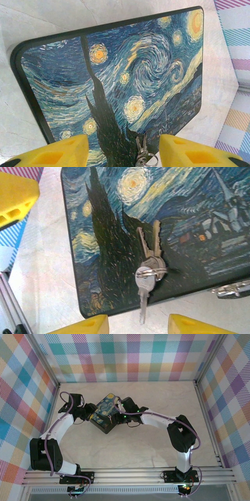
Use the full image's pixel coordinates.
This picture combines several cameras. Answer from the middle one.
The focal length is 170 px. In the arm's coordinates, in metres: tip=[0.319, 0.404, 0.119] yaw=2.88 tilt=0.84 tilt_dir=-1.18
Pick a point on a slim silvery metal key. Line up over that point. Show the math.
Slim silvery metal key: pixel (143, 297)
Spot straight below the gripper: (193, 306)
Offset right in the picture ≈ -0.007 m
Offset up in the picture ≈ 0.013 m
Picture right, in the arm's axes = (cos(yaw), sin(yaw)) = (cos(2.88), sin(2.88)) = (-0.966, 0.259)
Picture up, in the arm's axes = (-sin(yaw), cos(yaw)) = (-0.259, -0.966)
Move = offset right × picture right + offset up × picture up = -0.007 × (-0.966, 0.259) + 0.013 × (-0.259, -0.966) = (0.003, -0.014) m
Target = tip + move = (0.319, 0.404) + (0.003, -0.014) = (0.322, 0.390) m
Distance to move = √(0.003² + (-0.014)²) = 0.014 m
Lined up to begin with (within 0.02 m)? 0.014 < 0.02, so yes
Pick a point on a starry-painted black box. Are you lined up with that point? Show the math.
Starry-painted black box: pixel (107, 241)
Spot straight below the gripper: (193, 306)
Offset right in the picture ≈ -0.041 m
Offset up in the picture ≈ 0.057 m
Picture right, in the arm's axes = (cos(yaw), sin(yaw)) = (cos(2.88), sin(2.88)) = (-0.966, 0.259)
Picture up, in the arm's axes = (-sin(yaw), cos(yaw)) = (-0.259, -0.966)
Move = offset right × picture right + offset up × picture up = -0.041 × (-0.966, 0.259) + 0.057 × (-0.259, -0.966) = (0.025, -0.066) m
Target = tip + move = (0.319, 0.404) + (0.025, -0.066) = (0.344, 0.338) m
Distance to move = √(0.025² + (-0.066)²) = 0.071 m
Lined up (within 0.02 m)? 0.071 ≥ 0.02, so no
